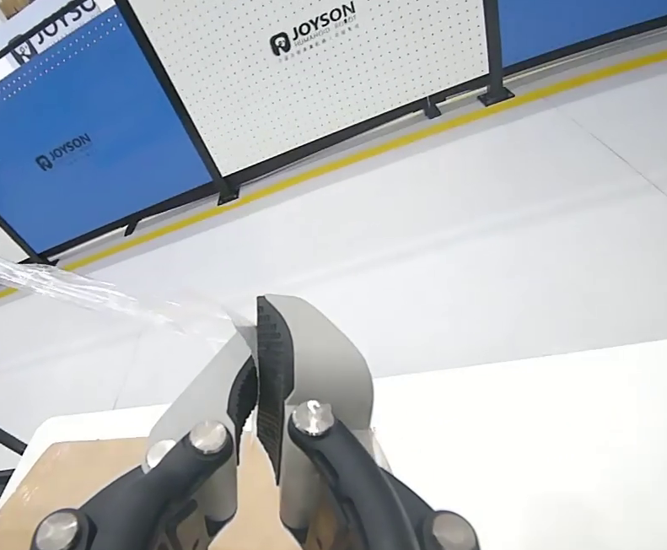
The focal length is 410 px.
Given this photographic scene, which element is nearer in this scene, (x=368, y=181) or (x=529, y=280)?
(x=529, y=280)

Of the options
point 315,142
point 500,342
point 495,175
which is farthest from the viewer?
point 315,142

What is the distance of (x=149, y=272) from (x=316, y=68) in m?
1.348

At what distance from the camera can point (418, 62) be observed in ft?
6.817

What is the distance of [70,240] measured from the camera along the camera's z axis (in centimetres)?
260.1

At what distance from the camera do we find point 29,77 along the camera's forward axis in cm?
193.1

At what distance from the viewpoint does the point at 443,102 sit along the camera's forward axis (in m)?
2.357

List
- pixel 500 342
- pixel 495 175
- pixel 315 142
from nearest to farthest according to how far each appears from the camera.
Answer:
1. pixel 500 342
2. pixel 495 175
3. pixel 315 142

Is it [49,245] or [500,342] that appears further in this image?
[49,245]

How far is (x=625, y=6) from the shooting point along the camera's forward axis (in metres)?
1.957

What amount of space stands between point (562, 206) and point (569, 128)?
0.526 metres

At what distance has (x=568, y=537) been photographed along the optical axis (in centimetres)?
32.8

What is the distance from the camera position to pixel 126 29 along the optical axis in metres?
1.857

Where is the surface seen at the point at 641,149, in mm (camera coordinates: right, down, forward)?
(1069, -428, 1569)

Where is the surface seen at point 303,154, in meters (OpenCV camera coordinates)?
(-0.190, -0.645, 2.353)

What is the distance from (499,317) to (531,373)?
82.0cm

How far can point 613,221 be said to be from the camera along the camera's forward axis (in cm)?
135.2

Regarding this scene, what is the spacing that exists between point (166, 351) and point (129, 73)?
56.84 inches

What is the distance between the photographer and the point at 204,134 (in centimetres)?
222.1

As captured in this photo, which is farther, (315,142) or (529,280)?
(315,142)

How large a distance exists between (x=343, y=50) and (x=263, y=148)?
0.643 meters

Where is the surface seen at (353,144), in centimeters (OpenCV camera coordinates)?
(9.3, -69.6, 237.0)

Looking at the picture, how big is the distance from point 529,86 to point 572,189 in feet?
3.054
